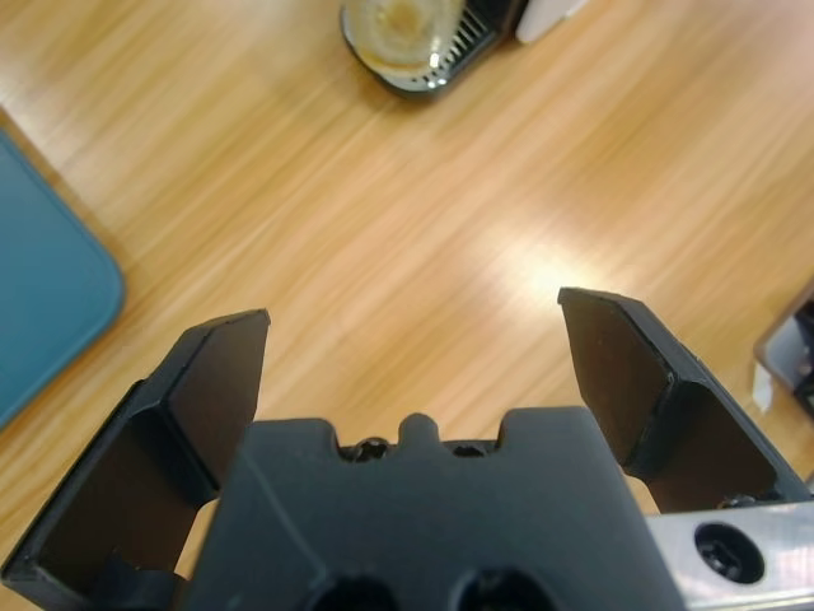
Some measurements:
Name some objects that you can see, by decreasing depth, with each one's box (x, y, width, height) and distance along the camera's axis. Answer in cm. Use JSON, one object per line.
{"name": "blue tray", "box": [0, 131, 123, 297], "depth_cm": 24.3}
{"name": "black coffee machine", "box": [341, 0, 245, 98], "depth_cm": 23.6}
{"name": "clear glass cup", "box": [343, 0, 123, 78], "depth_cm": 20.1}

